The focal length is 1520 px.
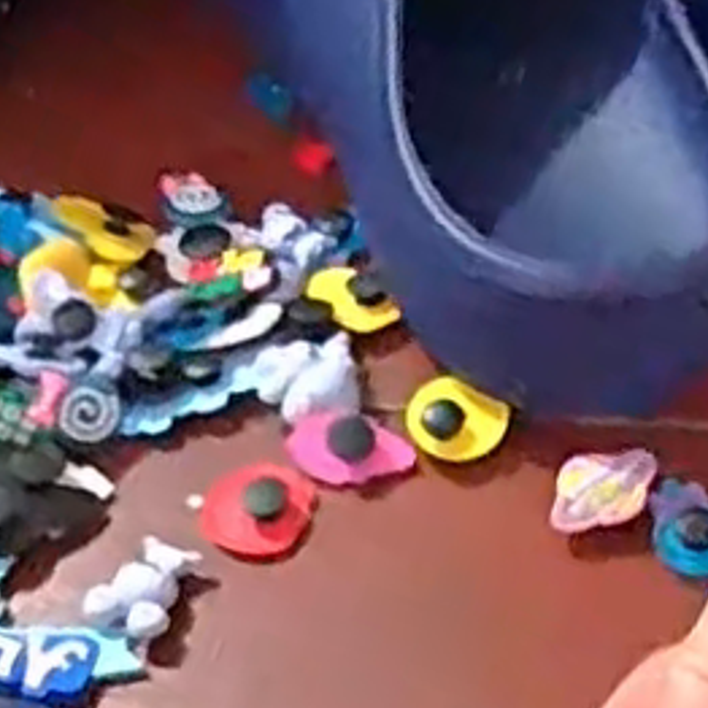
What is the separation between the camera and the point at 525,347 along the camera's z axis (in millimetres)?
364

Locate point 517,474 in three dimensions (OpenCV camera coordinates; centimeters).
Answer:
(3.9, 2.9, 36.4)

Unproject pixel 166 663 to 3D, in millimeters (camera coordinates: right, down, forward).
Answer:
(-42, 69, 340)

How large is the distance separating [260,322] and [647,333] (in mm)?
101

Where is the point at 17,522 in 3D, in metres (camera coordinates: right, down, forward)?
(-0.079, 0.040, 0.363)

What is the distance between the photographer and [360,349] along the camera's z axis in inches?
15.43

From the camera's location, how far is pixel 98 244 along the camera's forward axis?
42.4 cm

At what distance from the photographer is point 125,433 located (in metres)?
0.381

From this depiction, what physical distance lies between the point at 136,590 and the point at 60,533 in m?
0.032

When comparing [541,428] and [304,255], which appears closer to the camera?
[541,428]

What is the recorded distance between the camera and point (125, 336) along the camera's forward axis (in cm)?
39.3

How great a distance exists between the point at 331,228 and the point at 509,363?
8.1cm

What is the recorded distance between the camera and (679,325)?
36.1 centimetres

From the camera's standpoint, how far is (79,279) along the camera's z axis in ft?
1.350

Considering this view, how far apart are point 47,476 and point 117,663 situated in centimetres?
5.4

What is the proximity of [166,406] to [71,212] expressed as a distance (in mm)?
73

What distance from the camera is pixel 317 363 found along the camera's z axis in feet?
1.248

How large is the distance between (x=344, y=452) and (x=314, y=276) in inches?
2.48

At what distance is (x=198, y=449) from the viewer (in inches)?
15.05
